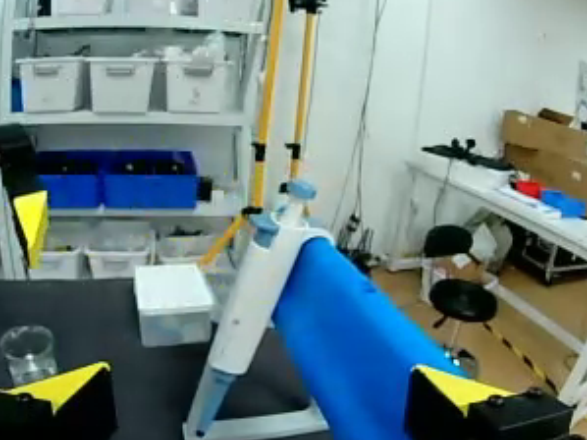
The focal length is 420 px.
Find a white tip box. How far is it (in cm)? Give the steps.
Pixel: (173, 301)
Endpoints: (135, 308), (214, 301)
Apparent size = sqrt((214 - 135)**2 + (308 - 301)**2) = 79 px
Real size ~ 10.8 cm
Depth = focal length * real size / apparent size = 420 * 10.8 / 79 = 57.4 cm
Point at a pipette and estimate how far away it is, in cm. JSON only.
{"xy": [258, 285], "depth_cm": 26.1}
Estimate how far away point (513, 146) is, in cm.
285.1
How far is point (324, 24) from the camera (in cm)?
226.3
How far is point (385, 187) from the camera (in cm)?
275.1
